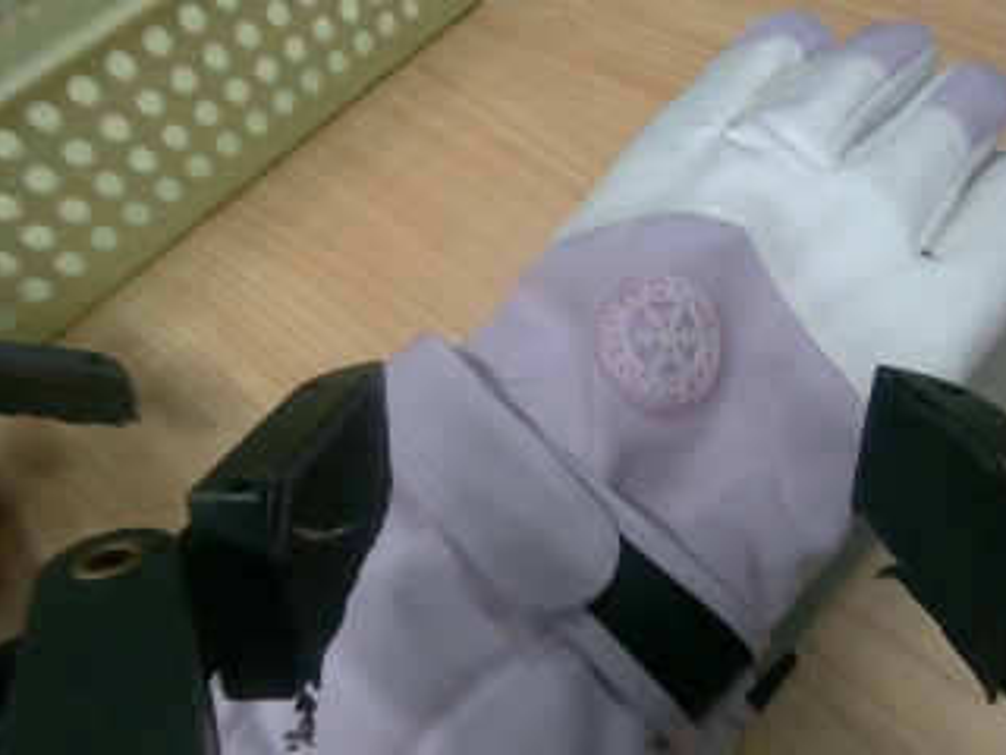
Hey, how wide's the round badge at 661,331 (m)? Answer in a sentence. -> The real width of the round badge at 661,331 is roughly 0.023 m.
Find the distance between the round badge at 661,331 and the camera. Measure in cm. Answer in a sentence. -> The depth of the round badge at 661,331 is 12.7 cm.
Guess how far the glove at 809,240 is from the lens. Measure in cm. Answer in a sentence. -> In this image, the depth of the glove at 809,240 is roughly 14.1 cm.
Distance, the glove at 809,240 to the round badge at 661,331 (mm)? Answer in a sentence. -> The distance separating the glove at 809,240 and the round badge at 661,331 is roughly 41 mm.
